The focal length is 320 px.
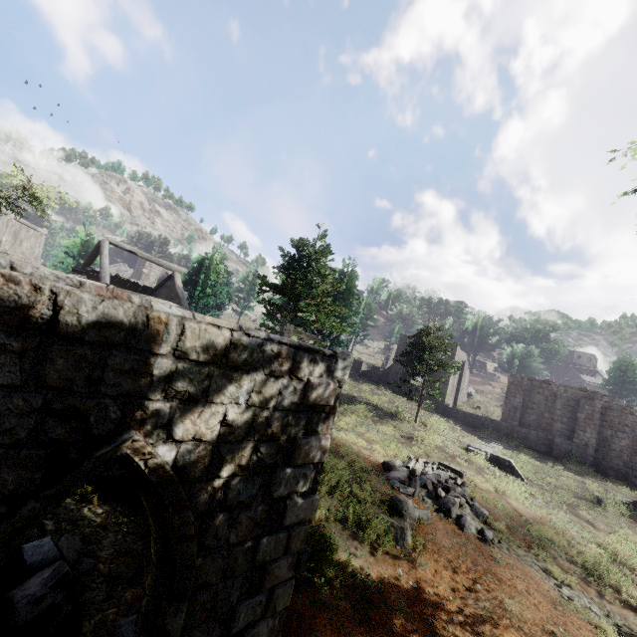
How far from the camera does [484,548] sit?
9805 millimetres

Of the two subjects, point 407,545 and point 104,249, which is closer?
point 407,545

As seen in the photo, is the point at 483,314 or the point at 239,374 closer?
the point at 239,374

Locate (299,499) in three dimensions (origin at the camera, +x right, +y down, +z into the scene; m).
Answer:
(-0.28, 2.60, 4.59)

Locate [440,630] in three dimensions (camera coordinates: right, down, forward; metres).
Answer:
(2.51, 6.42, 6.55)

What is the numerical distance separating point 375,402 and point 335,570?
770 inches

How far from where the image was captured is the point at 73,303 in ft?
8.21

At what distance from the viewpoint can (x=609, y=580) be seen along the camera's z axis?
10414 mm

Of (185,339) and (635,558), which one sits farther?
(635,558)

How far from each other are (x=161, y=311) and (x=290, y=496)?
125 inches

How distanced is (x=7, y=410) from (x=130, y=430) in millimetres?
870

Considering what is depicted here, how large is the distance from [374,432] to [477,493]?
19.0ft

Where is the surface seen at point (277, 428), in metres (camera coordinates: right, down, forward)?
(-0.54, 1.44, 4.18)

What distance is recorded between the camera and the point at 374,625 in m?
6.15

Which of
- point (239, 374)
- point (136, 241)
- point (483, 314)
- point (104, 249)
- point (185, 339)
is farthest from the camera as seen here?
point (136, 241)

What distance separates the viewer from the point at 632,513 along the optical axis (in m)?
17.6

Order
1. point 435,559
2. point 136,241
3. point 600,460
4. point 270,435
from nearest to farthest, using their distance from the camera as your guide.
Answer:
point 270,435 < point 435,559 < point 600,460 < point 136,241

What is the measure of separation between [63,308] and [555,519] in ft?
65.2

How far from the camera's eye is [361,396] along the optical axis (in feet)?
88.2

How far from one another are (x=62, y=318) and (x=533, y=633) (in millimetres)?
10628

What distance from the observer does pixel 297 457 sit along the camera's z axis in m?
4.41

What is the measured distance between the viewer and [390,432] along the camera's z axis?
19469 mm

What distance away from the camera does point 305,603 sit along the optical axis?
589cm
